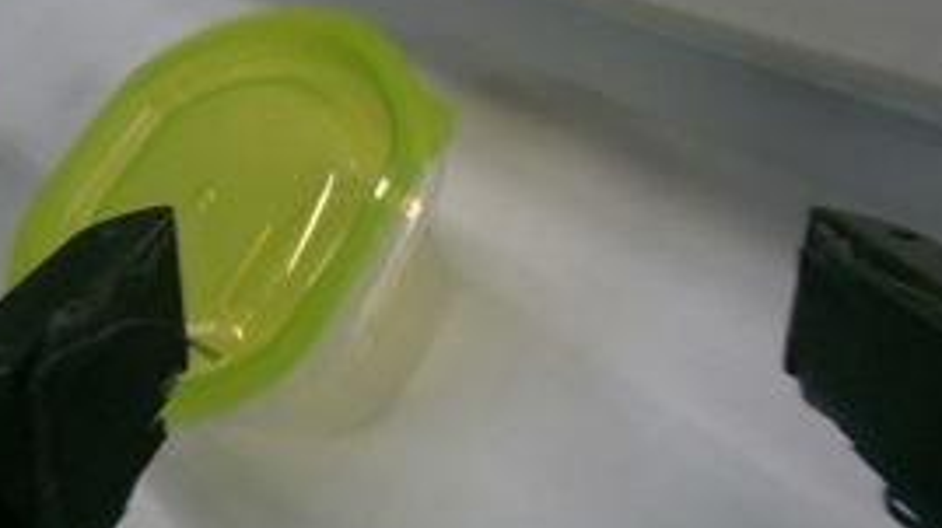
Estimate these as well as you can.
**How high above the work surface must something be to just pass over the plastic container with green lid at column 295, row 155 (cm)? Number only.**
6.1

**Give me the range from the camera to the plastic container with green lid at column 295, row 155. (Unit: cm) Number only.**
17.0

